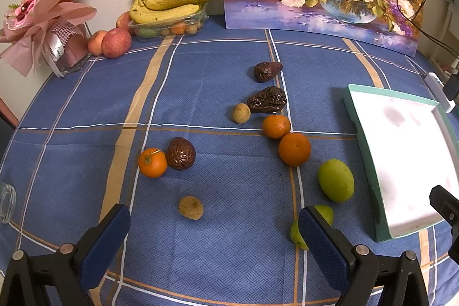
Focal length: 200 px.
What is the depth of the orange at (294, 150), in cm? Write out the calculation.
Physical size ≈ 3.8 cm
Edges: (294, 132), (294, 166)
Apparent size = 166 - 132 = 34 px
Depth = focal length * physical size / apparent size = 200 * 3.8 / 34 = 22.4 cm
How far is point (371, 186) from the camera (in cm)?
18.8
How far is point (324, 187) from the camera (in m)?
0.193
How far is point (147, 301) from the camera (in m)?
0.163
